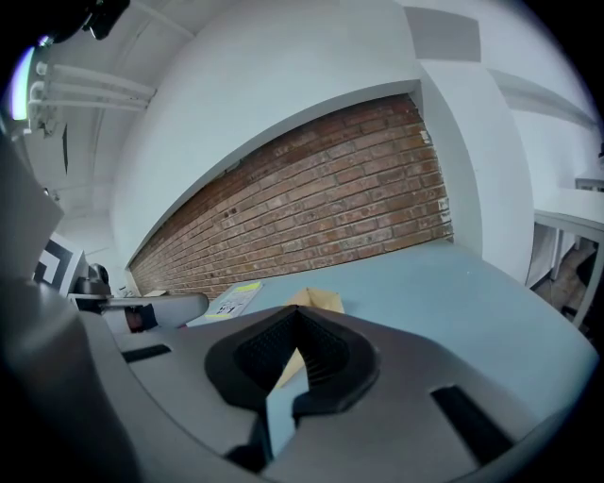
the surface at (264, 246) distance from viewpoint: 78.0 cm
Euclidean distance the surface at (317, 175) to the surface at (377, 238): 39.1 cm
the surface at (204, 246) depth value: 94.3 cm
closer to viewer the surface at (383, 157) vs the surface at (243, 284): the surface at (383, 157)
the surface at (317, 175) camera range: 61.4 cm
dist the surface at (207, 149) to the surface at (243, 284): 79.3 cm
